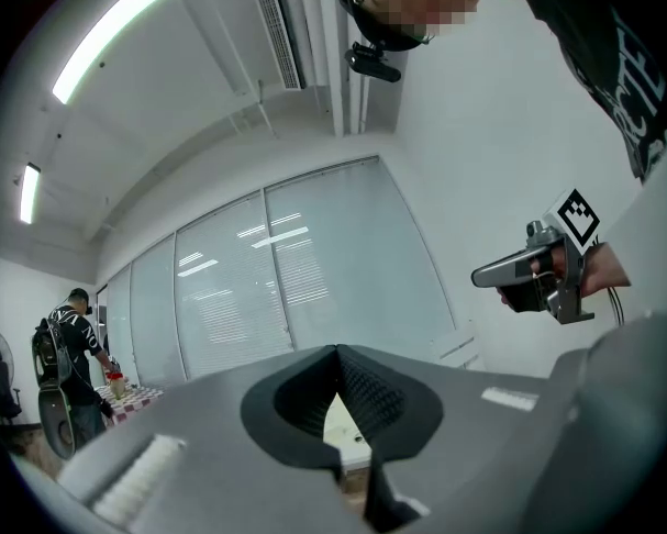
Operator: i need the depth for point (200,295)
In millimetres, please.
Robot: Roughly 1201 millimetres.
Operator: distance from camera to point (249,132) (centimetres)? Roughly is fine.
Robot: Around 165 centimetres.
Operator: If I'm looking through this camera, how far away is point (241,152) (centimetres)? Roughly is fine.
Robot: Somewhere near 156 centimetres.
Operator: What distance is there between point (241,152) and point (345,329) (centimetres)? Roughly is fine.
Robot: About 214 centimetres, straight-line.
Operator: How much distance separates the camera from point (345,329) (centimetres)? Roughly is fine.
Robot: Roughly 104 centimetres.
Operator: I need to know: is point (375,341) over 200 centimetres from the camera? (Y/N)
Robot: N
